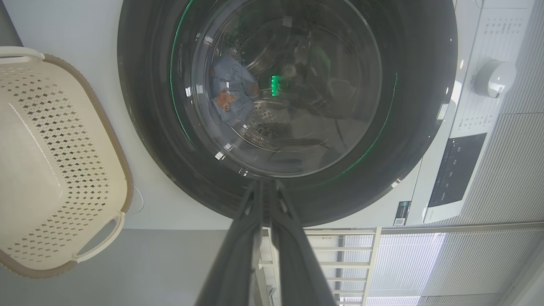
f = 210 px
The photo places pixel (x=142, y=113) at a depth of 0.33 m.
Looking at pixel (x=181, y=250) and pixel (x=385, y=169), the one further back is pixel (x=181, y=250).
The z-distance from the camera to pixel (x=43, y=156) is 0.39 m.
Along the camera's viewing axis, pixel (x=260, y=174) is 0.39 m out.
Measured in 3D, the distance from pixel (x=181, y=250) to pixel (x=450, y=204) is 0.91 m.
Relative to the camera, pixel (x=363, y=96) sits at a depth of 0.35 m.
